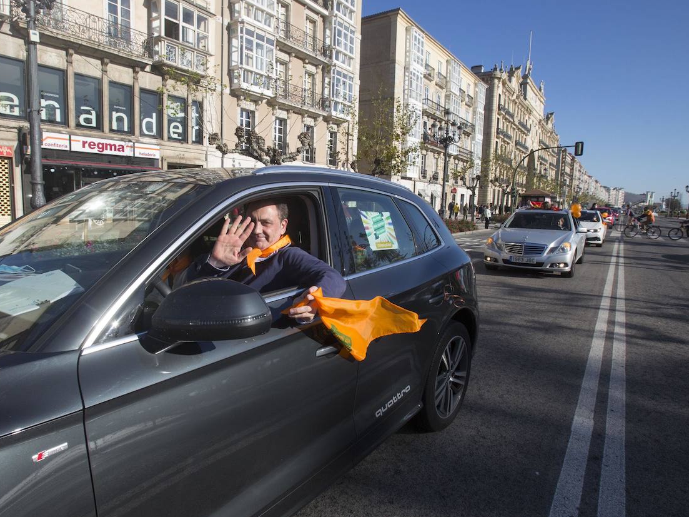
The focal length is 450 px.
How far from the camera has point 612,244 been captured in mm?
20755

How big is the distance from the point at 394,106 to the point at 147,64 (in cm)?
1974

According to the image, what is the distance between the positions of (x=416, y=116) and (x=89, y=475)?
43.0 meters

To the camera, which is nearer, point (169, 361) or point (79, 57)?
point (169, 361)

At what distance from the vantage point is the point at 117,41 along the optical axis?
60.6ft

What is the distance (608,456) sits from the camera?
2.94 m

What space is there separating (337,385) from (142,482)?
2.97ft

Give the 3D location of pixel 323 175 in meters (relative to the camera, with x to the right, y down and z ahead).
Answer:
(-0.11, -0.44, 2.36)

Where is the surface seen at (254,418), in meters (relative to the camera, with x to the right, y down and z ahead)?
(-0.32, 0.57, 1.59)

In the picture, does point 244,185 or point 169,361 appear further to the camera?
point 244,185

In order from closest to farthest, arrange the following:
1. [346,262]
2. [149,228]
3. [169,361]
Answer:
[169,361]
[149,228]
[346,262]

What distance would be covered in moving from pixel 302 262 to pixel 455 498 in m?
1.53

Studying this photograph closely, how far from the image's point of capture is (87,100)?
18069 millimetres

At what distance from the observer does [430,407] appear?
292cm

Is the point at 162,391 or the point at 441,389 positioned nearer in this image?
the point at 162,391

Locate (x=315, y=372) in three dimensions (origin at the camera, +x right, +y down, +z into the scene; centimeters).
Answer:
(-12, 47, 186)

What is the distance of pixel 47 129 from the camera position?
16.6 metres

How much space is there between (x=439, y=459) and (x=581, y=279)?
336 inches

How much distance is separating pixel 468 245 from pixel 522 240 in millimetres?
8204

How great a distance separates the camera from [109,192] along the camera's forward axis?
2141mm

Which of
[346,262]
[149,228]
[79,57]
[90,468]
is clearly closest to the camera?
[90,468]

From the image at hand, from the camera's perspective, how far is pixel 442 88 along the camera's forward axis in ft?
156

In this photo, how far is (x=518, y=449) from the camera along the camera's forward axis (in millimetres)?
2987
